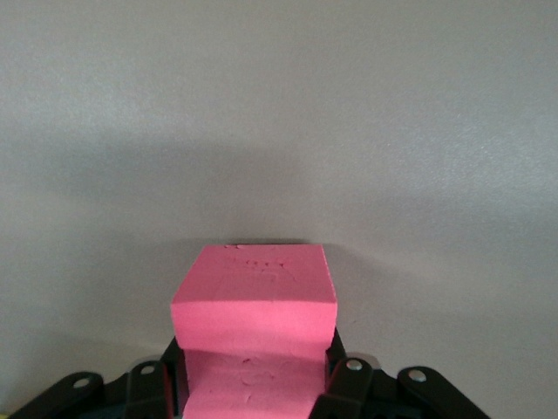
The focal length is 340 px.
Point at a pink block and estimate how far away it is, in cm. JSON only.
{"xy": [255, 307], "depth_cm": 12.1}
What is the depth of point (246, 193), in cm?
19.0
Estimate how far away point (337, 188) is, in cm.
18.6
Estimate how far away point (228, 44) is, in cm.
17.9
